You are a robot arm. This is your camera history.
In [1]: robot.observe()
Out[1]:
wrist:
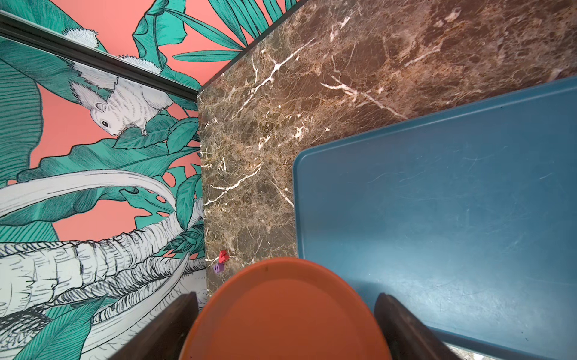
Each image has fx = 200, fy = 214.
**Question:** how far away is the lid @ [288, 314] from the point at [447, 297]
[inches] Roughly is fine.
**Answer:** 11 inches

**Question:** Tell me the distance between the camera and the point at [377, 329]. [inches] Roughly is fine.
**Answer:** 3 inches

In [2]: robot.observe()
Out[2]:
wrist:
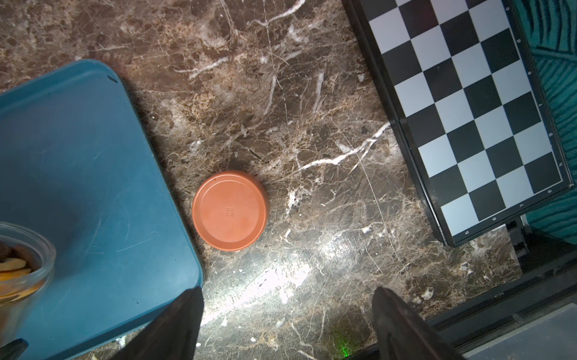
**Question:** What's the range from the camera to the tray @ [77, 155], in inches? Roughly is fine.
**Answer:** 9 inches

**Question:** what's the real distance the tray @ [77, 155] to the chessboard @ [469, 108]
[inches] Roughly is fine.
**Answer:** 16 inches

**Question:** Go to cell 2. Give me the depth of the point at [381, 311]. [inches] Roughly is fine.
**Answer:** 3 inches

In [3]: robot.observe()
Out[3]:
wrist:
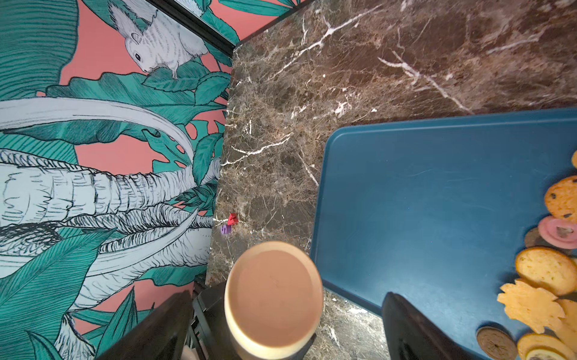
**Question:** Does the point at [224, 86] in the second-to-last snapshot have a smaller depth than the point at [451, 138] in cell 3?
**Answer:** yes

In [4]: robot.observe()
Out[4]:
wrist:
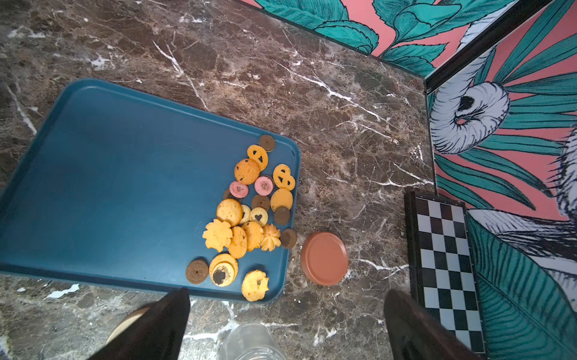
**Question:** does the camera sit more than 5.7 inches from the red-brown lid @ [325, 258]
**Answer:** yes

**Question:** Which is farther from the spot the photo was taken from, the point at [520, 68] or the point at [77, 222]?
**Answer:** the point at [520, 68]

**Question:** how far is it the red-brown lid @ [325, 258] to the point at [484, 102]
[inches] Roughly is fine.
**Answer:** 21 inches

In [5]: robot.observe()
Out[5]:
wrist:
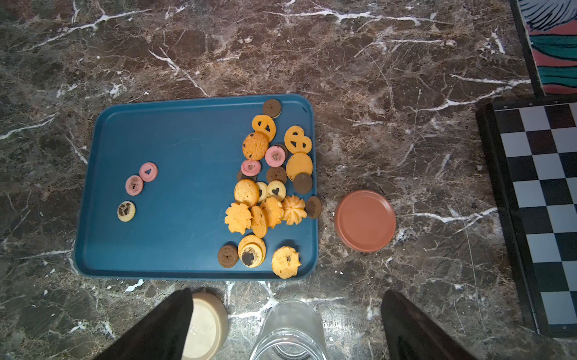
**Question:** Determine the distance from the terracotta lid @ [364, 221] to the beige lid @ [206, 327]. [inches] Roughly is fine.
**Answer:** 10 inches

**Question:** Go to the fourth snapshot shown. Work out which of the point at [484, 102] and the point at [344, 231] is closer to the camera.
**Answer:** the point at [344, 231]

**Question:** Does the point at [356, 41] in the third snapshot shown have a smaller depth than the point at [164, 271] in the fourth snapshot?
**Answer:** no

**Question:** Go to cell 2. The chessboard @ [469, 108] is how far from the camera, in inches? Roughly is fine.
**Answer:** 8 inches

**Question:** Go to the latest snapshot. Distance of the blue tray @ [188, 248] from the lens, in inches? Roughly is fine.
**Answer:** 12 inches

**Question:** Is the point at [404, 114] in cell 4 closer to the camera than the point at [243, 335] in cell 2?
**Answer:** no

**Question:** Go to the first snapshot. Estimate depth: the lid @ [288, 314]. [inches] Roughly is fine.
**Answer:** 3 inches

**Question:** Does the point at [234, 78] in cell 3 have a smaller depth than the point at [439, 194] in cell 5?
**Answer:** no

